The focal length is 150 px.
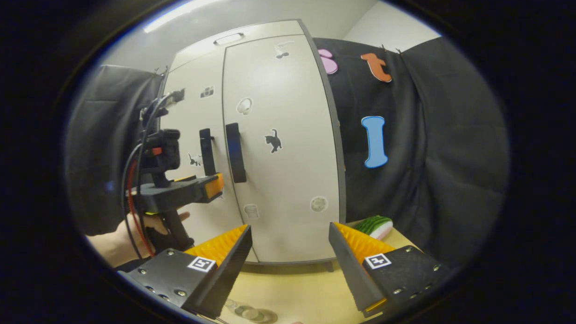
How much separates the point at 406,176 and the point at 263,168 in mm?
825

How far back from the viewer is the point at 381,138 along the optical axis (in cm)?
66.6

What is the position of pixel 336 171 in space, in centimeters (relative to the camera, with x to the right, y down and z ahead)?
(10.9, 2.5, 32.4)

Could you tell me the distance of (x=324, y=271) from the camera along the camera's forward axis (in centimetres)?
41.2

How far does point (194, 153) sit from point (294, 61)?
0.378 metres

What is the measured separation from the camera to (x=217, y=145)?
32.8 cm

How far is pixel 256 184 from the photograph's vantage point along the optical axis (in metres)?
0.336

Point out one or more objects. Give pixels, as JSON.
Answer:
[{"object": "yellow tabletop", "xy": [292, 291]}]

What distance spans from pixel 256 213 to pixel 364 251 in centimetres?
30.7

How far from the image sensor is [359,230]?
494 mm

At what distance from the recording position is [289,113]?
31.7 centimetres

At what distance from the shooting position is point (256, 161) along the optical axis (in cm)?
33.0

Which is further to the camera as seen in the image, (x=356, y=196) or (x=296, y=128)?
(x=356, y=196)

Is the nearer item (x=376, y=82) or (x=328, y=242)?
(x=328, y=242)

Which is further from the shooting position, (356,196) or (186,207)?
(356,196)

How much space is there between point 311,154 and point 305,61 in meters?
0.282

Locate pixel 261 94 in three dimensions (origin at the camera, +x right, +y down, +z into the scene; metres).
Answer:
(-0.063, -0.182, 0.314)

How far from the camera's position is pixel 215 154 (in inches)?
13.00
